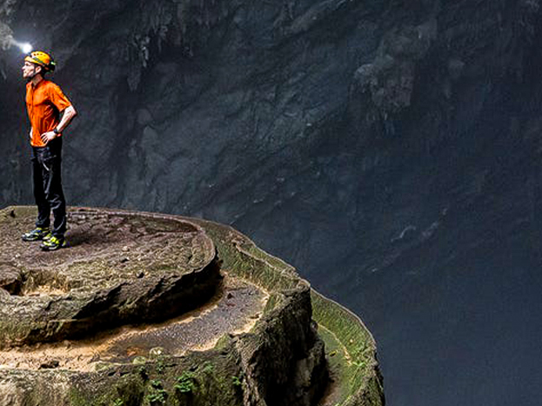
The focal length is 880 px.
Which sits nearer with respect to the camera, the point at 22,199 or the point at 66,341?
the point at 66,341

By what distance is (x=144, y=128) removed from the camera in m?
24.2

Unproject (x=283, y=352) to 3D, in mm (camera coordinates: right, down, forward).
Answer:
(64, 1166, 7055)

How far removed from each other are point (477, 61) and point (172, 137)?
10.2 metres

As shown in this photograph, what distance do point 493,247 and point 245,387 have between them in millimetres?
29019

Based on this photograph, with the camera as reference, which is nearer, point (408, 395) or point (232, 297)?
point (232, 297)

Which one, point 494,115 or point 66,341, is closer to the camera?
point 66,341

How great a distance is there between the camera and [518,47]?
29797 millimetres

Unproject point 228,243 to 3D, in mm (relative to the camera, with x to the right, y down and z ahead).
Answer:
(-455, 412, 9009)

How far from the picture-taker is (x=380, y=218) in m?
30.1

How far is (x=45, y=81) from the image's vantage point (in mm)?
7553

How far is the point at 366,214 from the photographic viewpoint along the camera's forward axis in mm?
29602

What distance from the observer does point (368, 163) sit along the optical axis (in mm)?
28594

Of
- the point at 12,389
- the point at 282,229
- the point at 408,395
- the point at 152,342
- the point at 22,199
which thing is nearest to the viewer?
the point at 12,389

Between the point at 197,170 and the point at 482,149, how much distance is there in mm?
10774

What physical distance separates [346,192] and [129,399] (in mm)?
23181

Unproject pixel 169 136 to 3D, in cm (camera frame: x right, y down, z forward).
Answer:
(-286, -187, 2457)

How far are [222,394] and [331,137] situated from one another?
21.4 m

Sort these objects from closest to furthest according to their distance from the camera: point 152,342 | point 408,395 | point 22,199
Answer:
point 152,342, point 22,199, point 408,395

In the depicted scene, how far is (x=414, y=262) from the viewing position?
3228 cm

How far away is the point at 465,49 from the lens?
93.9 feet

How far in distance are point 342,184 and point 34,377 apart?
2317cm

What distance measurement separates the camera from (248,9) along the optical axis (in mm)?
24124
